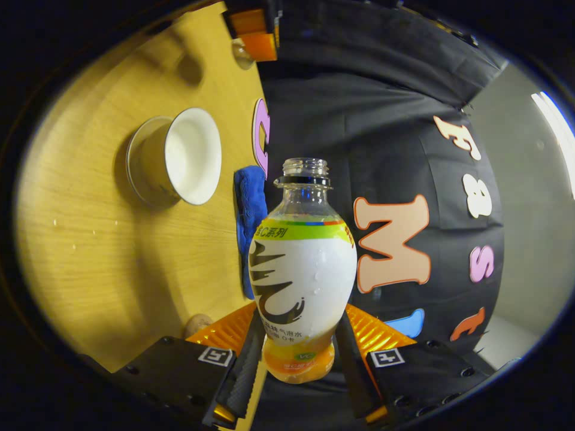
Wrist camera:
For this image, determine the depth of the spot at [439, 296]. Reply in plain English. From the viewpoint of this photo, the spot at [439, 296] is 24 inches away.
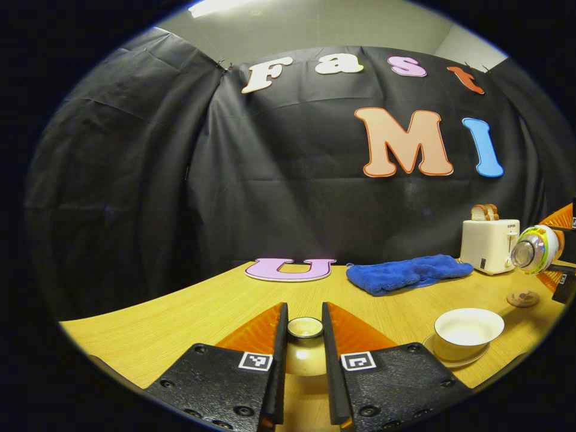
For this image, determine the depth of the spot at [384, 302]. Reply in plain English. From the viewpoint of this photo, the spot at [384, 302] is 13 inches away.
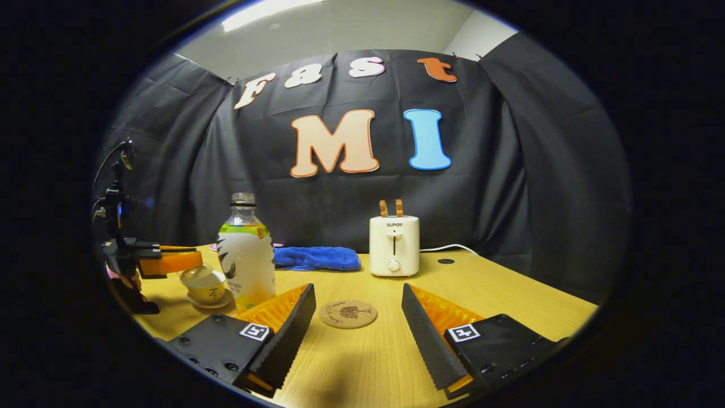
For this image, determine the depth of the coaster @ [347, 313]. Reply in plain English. From the viewpoint of this photo, the coaster @ [347, 313] is 10 inches away.
